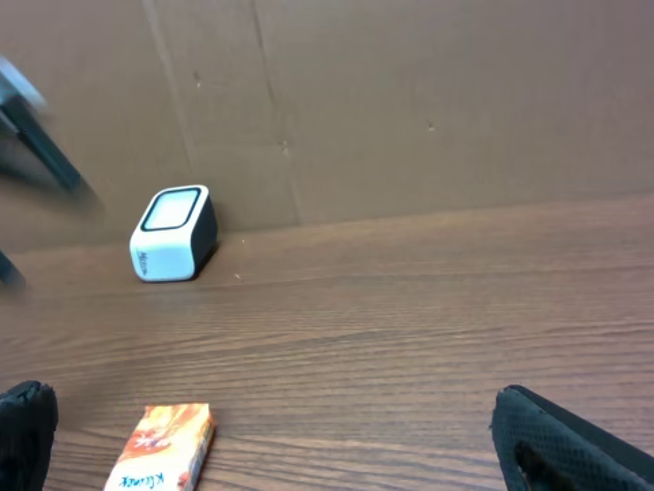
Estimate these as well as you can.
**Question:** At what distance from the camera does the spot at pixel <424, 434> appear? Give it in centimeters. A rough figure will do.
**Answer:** 31 centimeters.

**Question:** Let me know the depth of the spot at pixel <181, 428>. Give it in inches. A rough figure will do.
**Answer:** The camera is 12 inches from the spot at pixel <181, 428>.

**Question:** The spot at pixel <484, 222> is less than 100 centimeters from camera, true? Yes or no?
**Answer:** yes

